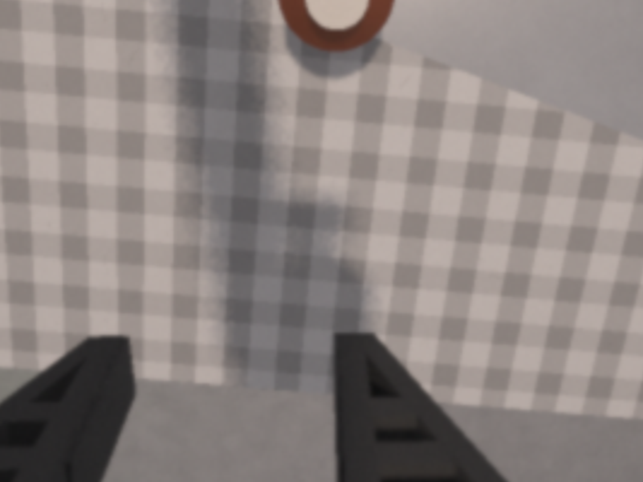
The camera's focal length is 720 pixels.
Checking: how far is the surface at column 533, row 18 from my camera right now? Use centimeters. 47.7cm.
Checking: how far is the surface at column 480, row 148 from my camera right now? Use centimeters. 51.3cm.
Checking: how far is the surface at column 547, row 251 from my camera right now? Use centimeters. 54.4cm.
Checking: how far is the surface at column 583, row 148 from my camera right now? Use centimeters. 51.2cm.
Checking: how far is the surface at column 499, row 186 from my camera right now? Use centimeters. 52.4cm.
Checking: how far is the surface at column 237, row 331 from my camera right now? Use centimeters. 57.3cm.
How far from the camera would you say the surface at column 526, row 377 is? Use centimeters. 58.7cm.
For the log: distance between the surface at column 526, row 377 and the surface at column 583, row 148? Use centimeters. 19.2cm.
